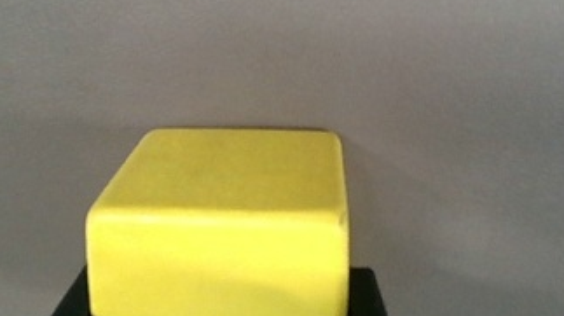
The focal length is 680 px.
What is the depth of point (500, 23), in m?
0.16
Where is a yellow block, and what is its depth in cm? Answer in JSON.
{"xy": [215, 234], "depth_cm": 12.3}
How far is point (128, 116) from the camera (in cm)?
17.2
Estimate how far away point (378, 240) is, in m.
0.17
